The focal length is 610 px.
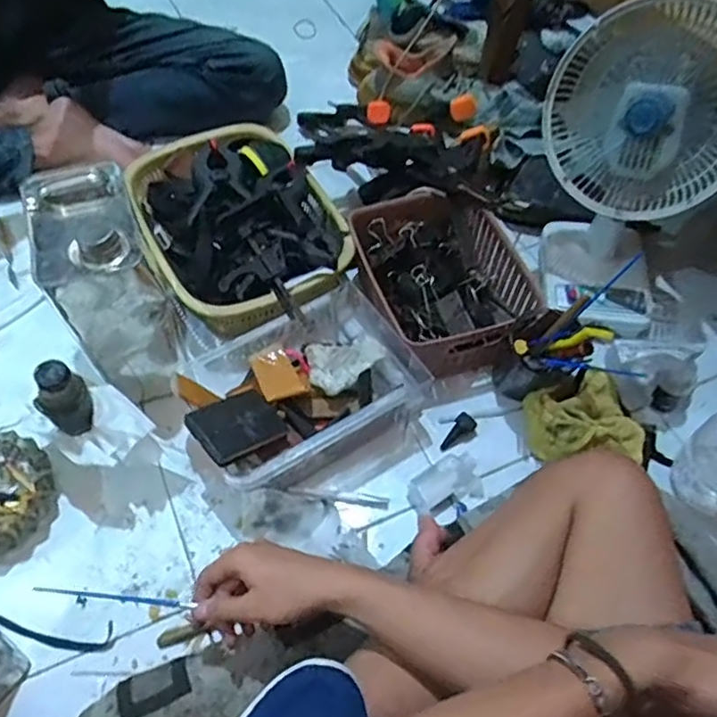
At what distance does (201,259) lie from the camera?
0.871 m

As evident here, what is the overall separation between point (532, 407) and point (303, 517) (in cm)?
29.4

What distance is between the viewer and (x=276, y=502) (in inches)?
25.90

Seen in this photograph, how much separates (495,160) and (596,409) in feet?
1.451

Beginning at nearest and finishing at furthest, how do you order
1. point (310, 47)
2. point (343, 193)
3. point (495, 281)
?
point (495, 281) → point (343, 193) → point (310, 47)

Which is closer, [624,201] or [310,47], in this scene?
[624,201]

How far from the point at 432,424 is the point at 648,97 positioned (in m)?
0.430

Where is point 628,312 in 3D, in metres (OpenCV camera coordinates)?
(0.362, -0.061, 0.827)

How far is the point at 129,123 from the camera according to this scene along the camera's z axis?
1045 mm

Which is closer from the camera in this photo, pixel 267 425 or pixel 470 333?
pixel 267 425

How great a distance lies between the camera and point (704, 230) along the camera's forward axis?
94.2 cm

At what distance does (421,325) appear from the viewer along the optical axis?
729 mm

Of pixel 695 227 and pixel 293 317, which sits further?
pixel 695 227

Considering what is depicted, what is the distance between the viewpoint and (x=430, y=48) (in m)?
1.059

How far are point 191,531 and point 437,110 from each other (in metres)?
0.752

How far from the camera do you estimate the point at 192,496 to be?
2.322 ft

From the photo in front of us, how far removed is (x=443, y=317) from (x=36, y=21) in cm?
77.5

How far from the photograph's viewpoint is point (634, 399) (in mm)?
770

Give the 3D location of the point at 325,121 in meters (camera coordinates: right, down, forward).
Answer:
(-0.058, -0.407, 1.085)

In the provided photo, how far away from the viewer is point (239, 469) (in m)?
0.653

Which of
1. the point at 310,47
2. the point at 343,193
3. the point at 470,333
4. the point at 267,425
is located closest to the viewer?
the point at 267,425

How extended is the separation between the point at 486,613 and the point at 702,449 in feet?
1.279

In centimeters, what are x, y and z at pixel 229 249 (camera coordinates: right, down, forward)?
(-17.8, -15.0, 85.7)
